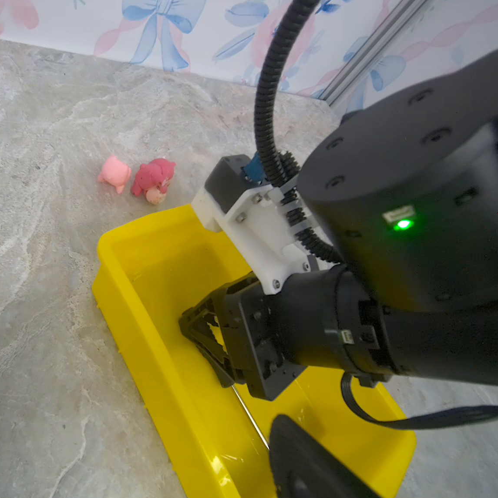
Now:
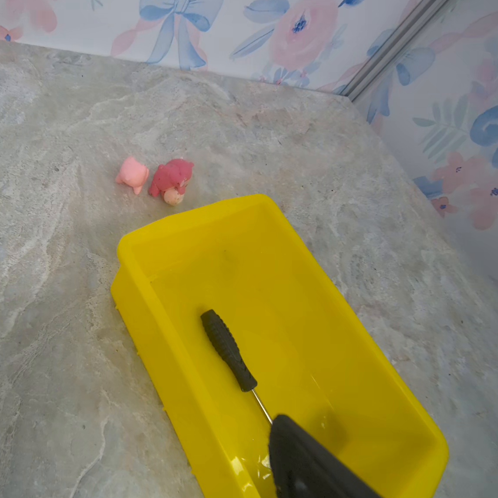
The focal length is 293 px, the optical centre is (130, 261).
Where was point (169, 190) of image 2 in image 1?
[152, 190]
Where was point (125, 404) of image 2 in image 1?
[106, 402]
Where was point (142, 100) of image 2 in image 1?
[125, 99]
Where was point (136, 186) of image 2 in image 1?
[118, 185]
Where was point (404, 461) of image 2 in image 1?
[375, 450]
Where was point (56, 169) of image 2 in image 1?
[37, 168]
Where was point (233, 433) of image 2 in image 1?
[213, 429]
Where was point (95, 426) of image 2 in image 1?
[75, 426]
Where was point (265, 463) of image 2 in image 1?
[246, 459]
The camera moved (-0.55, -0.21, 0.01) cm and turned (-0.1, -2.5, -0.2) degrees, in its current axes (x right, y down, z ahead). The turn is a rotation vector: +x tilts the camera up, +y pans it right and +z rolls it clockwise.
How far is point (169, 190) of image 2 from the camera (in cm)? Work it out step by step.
In image 1: (152, 190)
Lens distortion: small, but non-square pixels can throw off triangulation
Estimated depth ≈ 33.9 cm
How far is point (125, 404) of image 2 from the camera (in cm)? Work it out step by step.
In image 1: (106, 402)
Lens distortion: small, but non-square pixels can throw off triangulation
Estimated depth ≈ 24.1 cm
